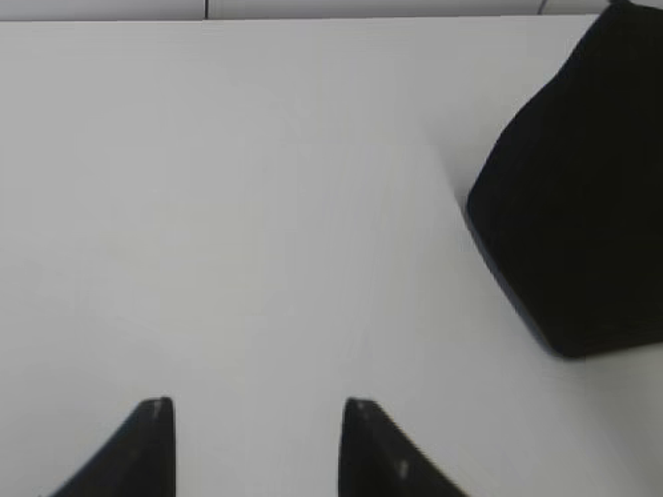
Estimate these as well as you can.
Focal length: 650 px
- jaw tip to the black bag near (591, 200) distance (meters): 0.32
